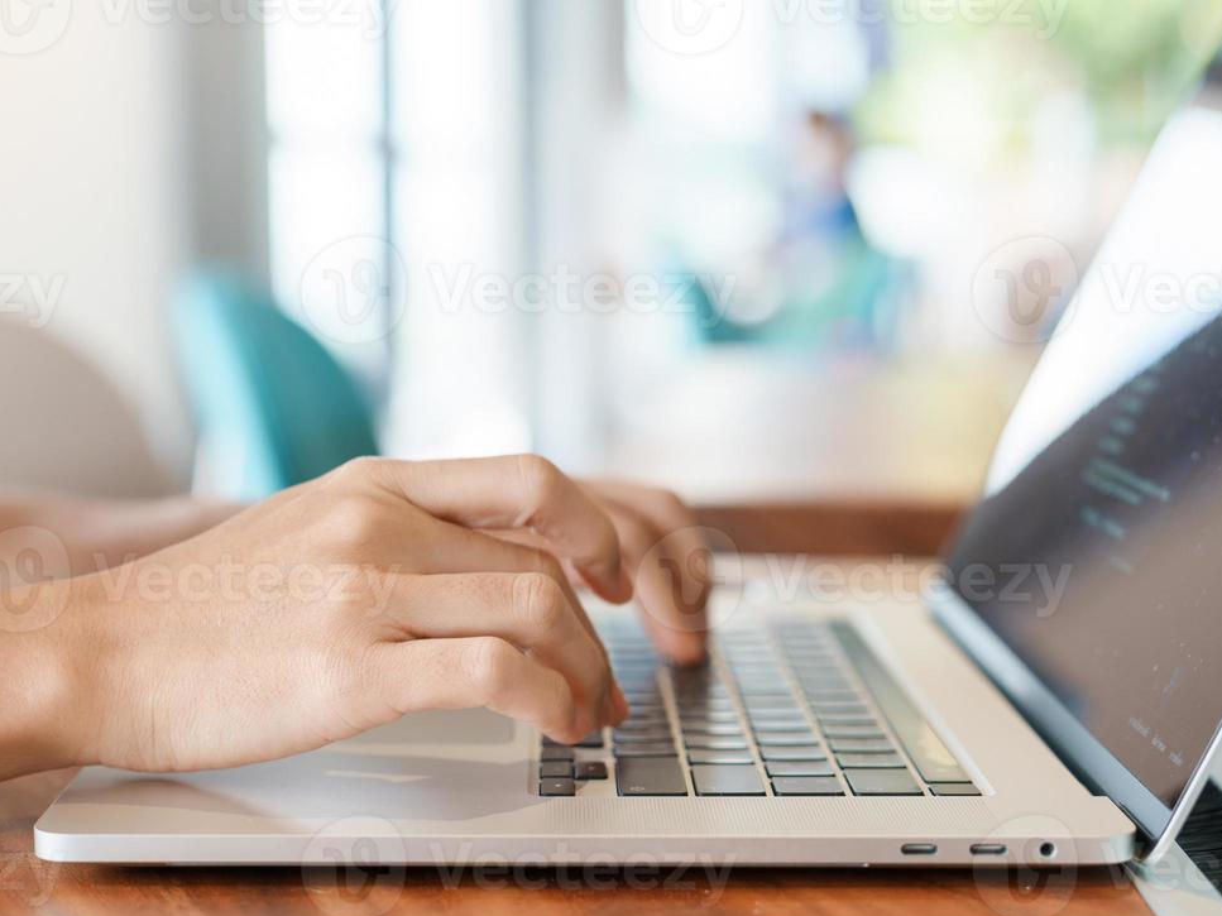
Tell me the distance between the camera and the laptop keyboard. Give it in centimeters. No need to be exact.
51 cm
